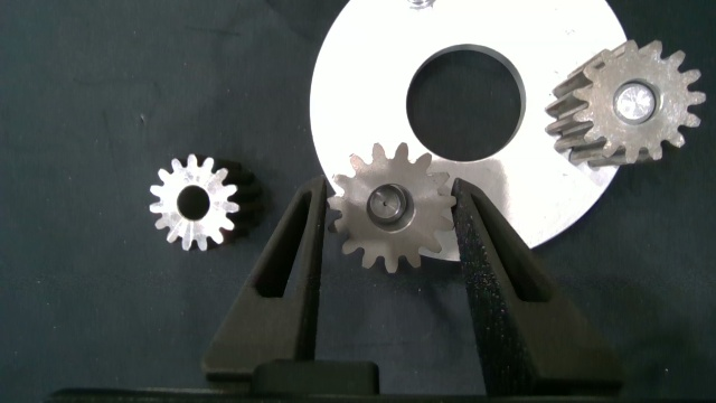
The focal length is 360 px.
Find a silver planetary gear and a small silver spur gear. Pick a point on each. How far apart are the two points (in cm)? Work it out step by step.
Silver planetary gear: at (392, 205), depth: about 12.3 cm
Small silver spur gear: at (192, 206), depth: about 16.0 cm
Offset in the image plane: about 8.4 cm
Depth offset = 16.0 - 12.3 = 3.7 cm
Total distance = sqrt(offset in the image plane^2 + depth offset^2) = sqrt(8.4^2 + 3.7^2) = 9.2 cm
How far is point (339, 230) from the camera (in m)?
0.115
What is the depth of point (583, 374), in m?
0.063
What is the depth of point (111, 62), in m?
0.183
